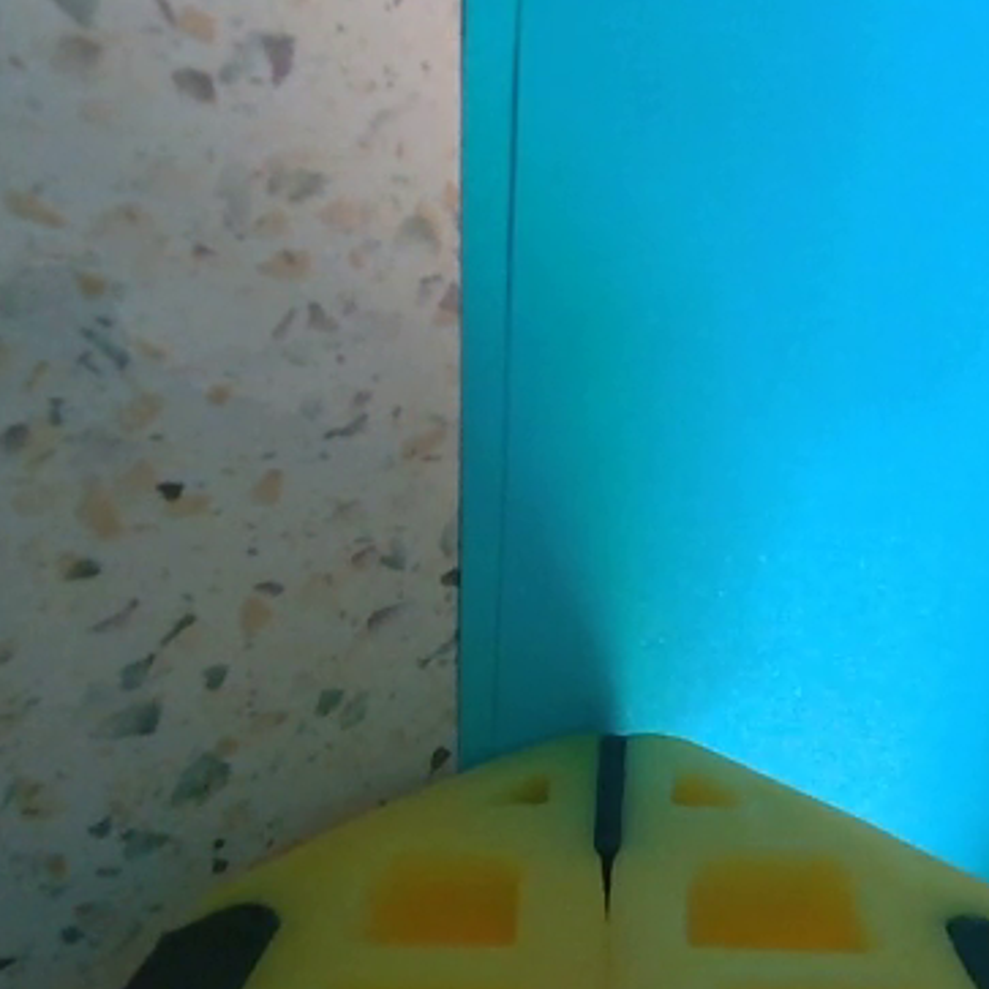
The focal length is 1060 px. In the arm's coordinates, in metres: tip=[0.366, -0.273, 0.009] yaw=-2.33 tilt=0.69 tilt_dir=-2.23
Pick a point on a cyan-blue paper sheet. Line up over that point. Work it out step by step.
Cyan-blue paper sheet: at (845, 164)
Going straight down, the gripper lands at: (596, 780)
Error right in the picture ≈ 0.025 m
Error up in the picture ≈ 0.052 m
Picture right, in the arm's axes = (cos(yaw), sin(yaw)) = (cos(-2.33), sin(-2.33)) = (-0.688, -0.725)
Picture up, in the arm's axes = (-sin(yaw), cos(yaw)) = (0.725, -0.688)
Move = error right × picture right + error up × picture up = 0.025 × (-0.688, -0.725) + 0.052 × (0.725, -0.688) = (0.020, -0.054) m
Target = tip + move = (0.366, -0.273) + (0.020, -0.054) = (0.386, -0.327) m
Length of the move = √(0.020² + (-0.054)²) = 0.058 m
Lined up before the move (within 0.02 m)? 0.058 ≥ 0.02, so no
